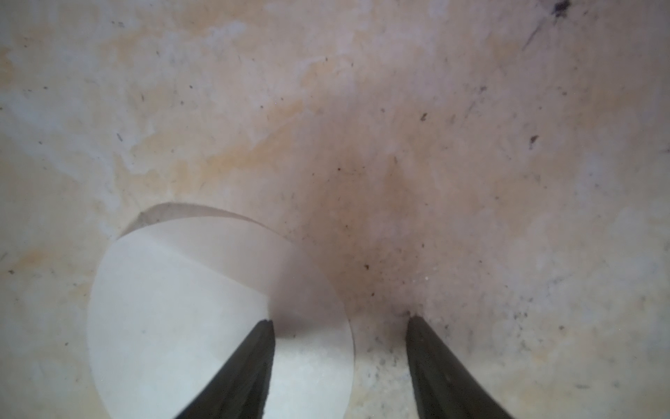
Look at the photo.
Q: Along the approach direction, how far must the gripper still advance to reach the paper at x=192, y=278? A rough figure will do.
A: approx. 16 millimeters
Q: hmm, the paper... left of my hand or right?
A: left
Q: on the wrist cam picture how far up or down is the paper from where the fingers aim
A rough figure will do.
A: up: 15 millimeters
